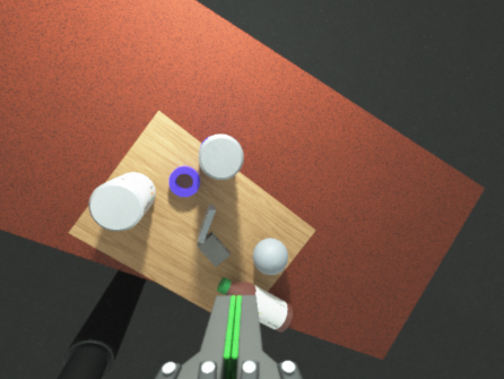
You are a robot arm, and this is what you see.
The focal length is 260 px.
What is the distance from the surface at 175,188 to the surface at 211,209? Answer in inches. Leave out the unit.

3.0

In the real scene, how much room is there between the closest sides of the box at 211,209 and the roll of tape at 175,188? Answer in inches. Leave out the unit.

1.4

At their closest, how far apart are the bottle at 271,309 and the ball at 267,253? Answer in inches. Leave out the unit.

1.4

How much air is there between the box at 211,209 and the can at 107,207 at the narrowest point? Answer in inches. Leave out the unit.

3.9

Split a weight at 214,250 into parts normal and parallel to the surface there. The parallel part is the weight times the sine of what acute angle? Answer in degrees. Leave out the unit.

0

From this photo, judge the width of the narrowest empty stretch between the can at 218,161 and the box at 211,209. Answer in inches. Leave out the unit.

2.6

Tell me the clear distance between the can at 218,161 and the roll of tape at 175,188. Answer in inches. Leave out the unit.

0.7

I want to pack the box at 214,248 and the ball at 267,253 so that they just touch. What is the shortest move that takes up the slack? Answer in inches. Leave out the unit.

1.7

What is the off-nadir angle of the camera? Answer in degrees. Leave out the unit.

15

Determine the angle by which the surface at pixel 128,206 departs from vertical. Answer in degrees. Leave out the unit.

90

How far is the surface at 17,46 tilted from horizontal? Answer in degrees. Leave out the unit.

0

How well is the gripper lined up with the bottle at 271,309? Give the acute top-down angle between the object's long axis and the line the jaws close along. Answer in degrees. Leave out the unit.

36

